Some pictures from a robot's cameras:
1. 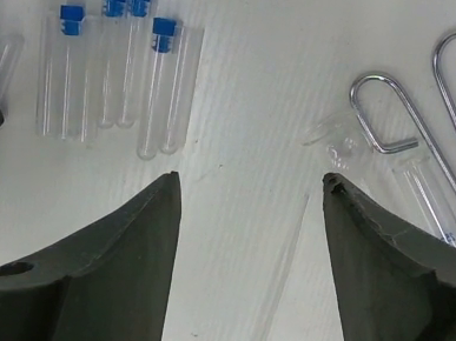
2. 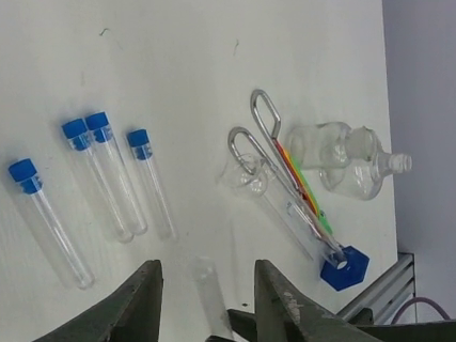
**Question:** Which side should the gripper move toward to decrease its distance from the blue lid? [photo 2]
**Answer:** Left.

